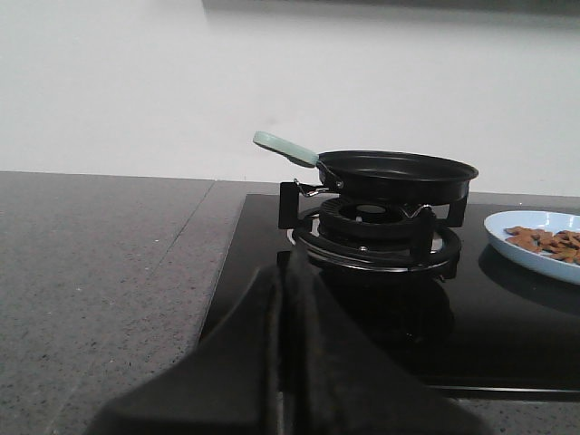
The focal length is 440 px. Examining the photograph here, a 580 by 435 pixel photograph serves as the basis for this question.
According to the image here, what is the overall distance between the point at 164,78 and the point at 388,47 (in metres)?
0.351

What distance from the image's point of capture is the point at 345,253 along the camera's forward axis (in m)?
0.410

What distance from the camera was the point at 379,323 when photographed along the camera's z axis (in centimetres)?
32.2

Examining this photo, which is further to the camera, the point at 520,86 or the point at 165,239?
the point at 520,86

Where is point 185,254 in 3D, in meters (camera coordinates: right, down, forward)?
(-0.103, 0.056, 0.437)

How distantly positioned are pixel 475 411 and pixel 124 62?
2.155 ft

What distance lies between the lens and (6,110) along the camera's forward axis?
708 mm

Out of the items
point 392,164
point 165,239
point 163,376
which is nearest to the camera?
point 163,376

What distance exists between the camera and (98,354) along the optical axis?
27.9cm

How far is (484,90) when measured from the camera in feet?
2.322

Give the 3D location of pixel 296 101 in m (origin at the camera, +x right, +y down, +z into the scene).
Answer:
(0.010, -0.154, 0.710)

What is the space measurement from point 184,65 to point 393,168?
371 mm

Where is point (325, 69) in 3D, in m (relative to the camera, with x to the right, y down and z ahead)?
(0.055, -0.200, 0.696)

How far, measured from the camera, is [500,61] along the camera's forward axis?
69.5 cm

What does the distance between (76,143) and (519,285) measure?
661mm

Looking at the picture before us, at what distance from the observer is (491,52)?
691 mm

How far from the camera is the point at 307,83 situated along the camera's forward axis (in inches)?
27.65

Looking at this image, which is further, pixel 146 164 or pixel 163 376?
pixel 146 164

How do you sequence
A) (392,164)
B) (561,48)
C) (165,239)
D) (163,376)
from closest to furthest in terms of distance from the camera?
(163,376), (165,239), (392,164), (561,48)

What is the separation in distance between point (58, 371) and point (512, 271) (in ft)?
1.260

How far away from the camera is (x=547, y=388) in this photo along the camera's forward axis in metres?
0.262

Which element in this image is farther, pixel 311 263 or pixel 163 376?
pixel 311 263

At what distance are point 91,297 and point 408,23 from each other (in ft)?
1.902
